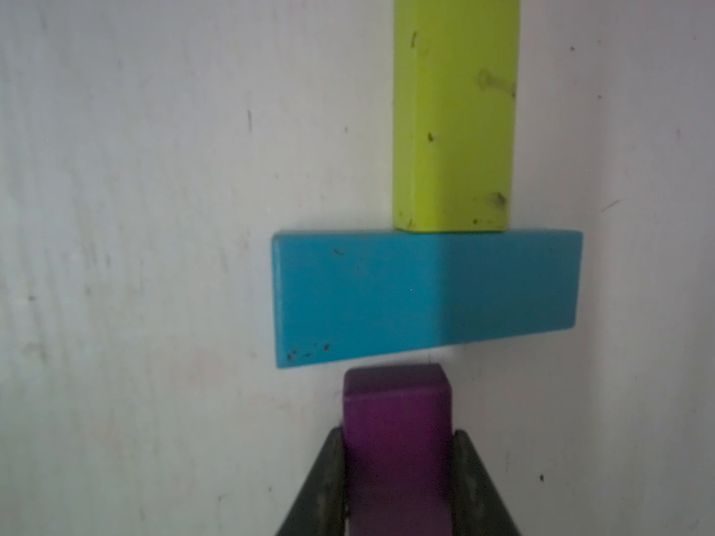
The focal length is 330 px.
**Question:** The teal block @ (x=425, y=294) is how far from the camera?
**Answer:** Approximately 0.088 m

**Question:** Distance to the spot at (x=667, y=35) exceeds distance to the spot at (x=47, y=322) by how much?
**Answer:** Approximately 0.027 m

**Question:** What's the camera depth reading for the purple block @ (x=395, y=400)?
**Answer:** Approximately 0.085 m

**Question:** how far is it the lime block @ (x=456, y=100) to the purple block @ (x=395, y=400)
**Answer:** Approximately 0.073 m

